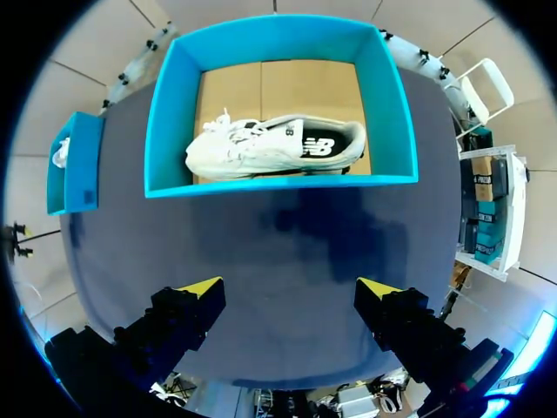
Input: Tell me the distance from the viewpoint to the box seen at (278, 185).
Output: It's roughly 19.7 centimetres from the lens.
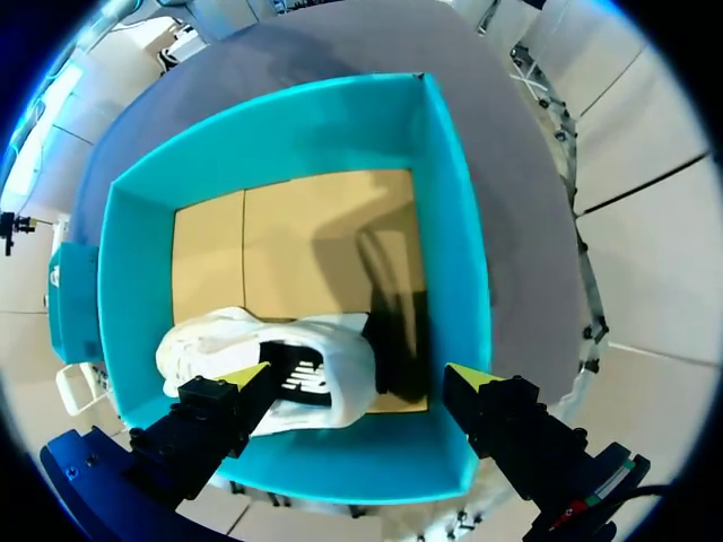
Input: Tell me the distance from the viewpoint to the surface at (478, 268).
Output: It's roughly 11.1 centimetres from the lens.
